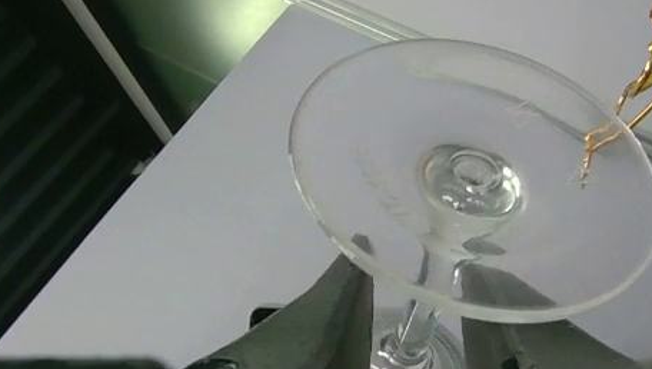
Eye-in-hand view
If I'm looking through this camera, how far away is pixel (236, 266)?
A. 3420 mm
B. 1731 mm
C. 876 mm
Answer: C. 876 mm
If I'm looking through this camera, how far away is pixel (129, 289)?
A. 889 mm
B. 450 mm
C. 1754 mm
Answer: A. 889 mm
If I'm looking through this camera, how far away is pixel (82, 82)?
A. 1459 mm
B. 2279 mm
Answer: B. 2279 mm
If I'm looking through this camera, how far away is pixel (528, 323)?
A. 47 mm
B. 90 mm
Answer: B. 90 mm
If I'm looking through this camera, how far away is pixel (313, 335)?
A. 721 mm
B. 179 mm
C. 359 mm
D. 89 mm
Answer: D. 89 mm
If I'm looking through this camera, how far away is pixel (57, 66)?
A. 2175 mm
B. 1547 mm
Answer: A. 2175 mm
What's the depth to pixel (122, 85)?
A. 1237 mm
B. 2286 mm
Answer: B. 2286 mm
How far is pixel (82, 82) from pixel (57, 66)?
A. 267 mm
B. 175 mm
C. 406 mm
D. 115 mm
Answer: D. 115 mm
